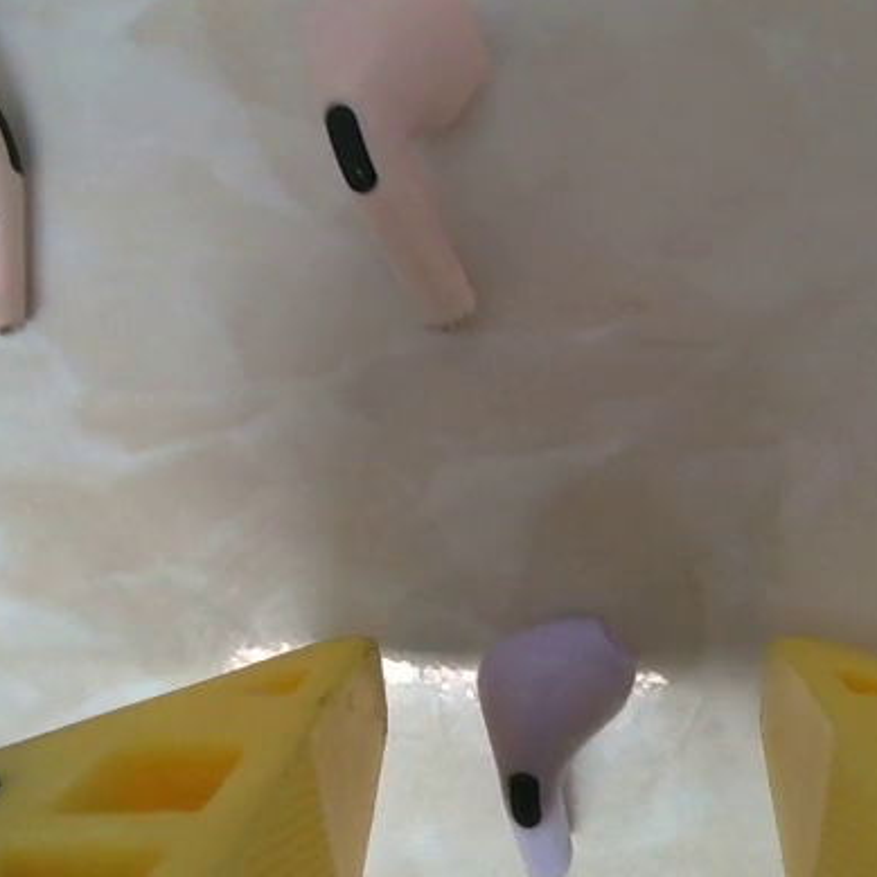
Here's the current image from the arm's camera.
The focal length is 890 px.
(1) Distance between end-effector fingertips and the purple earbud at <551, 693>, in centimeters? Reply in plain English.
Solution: From the fingertips, the distance to the purple earbud at <551, 693> comes to 0.6 cm.
